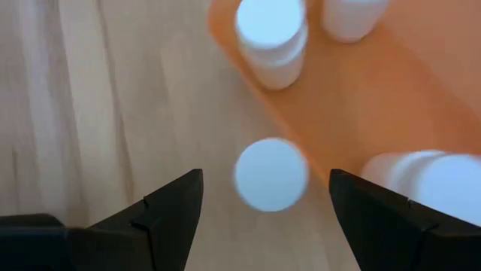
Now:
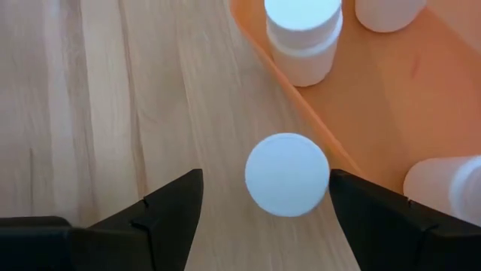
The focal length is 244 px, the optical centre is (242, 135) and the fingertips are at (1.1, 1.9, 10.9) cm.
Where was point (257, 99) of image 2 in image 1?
[234, 101]
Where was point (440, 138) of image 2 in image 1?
[391, 135]
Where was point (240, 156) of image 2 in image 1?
[219, 154]
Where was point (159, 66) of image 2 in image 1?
[141, 70]
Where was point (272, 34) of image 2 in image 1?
[244, 47]
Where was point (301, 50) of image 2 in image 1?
[269, 61]
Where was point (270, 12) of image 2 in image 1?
[243, 29]
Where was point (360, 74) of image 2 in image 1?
[324, 79]
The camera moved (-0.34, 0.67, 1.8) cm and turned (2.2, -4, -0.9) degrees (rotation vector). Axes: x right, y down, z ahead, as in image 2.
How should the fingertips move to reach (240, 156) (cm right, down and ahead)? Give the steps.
Same point in image 1: (219, 154)
Lens distortion: small
With the camera's turn undone = (219, 154) rotated by (-2.2, 4, 0.9) degrees = (236, 163)
Disparity in y = 163 - 156 = 7 px, too small to triangulate
Depth by eye ≈ 18.0 cm
Right of the camera = (x - centre x) × depth / focal length = (240 - 242) × 18.0 / 244 = -0.1 cm
Down from the camera = (y - centre y) × depth / focal length = (156 - 135) × 18.0 / 244 = 1.5 cm
Offset = (right, down, depth) - fingertips = (-0.1, 1.5, 18.0) - (1.1, 1.9, 10.9) = (-1.2, -0.4, 7.1) cm
If I closed now, would that point be between the fingertips? no
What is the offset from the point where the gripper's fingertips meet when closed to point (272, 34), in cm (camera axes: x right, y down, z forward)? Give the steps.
Same point in image 1: (244, 47)
Lens distortion: small
With the camera's turn undone = (244, 47) rotated by (-2.2, 4, 0.9) degrees = (262, 57)
Disparity in y = 57 - 34 = 23 px
Pixels from centre = 57 - 135 = -78 px
Depth = (focal length × move down - pixels from centre × move ahead) / disparity = (244 × 0.67 - (-78) × 1.8) / 23 = (163.48 - (-140.4)) / 23 = 303.88 / 23 = 13.2 cm
Right of the camera = (x - centre x) × depth / focal length = (272 - 242) × 13.2 / 244 = 1.6 cm
Down from the camera = (y - centre y) × depth / focal length = (34 - 135) × 13.2 / 244 = -5.5 cm
Offset = (right, down, depth) - fingertips = (1.6, -5.5, 13.2) - (1.1, 1.9, 10.9) = (0.5, -7.4, 2.3) cm
If I closed now, would that point be between the fingertips? no
